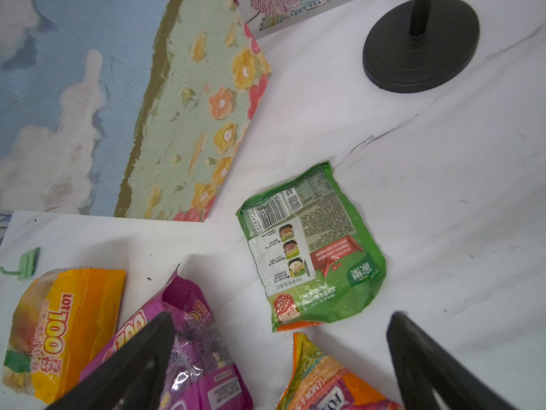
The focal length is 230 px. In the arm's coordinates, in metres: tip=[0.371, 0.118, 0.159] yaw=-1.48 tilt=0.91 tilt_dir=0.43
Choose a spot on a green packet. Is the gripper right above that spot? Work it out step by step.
Green packet: pixel (319, 259)
Going straight down, the gripper lands at: (333, 306)
Gap right in the picture ≈ -0.009 m
Gap up in the picture ≈ 0.038 m
Picture right, in the arm's axes = (cos(yaw), sin(yaw)) = (cos(-1.48), sin(-1.48)) = (0.091, -0.996)
Picture up, in the arm's axes = (-sin(yaw), cos(yaw)) = (0.996, 0.091)
Move = gap right · picture right + gap up · picture up = -0.009 · (0.091, -0.996) + 0.038 · (0.996, 0.091) = (0.037, 0.012) m
Goal = tip + move = (0.371, 0.118) + (0.037, 0.012) = (0.408, 0.130) m
Distance to move = √(0.037² + 0.012²) = 0.039 m
Lined up (within 0.02 m)? 0.039 ≥ 0.02, so no
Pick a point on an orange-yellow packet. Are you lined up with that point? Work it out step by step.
Orange-yellow packet: pixel (65, 316)
Going straight down, the gripper lands at: (333, 306)
Gap right in the picture ≈ -0.304 m
Gap up in the picture ≈ -0.012 m
Picture right, in the arm's axes = (cos(yaw), sin(yaw)) = (cos(-1.48), sin(-1.48)) = (0.091, -0.996)
Picture up, in the arm's axes = (-sin(yaw), cos(yaw)) = (0.996, 0.091)
Move = gap right · picture right + gap up · picture up = -0.304 · (0.091, -0.996) + (-0.012) · (0.996, 0.091) = (-0.040, 0.302) m
Goal = tip + move = (0.371, 0.118) + (-0.040, 0.302) = (0.331, 0.420) m
Distance to move = √((-0.040)² + 0.302²) = 0.305 m
Lined up (within 0.02 m)? 0.305 ≥ 0.02, so no
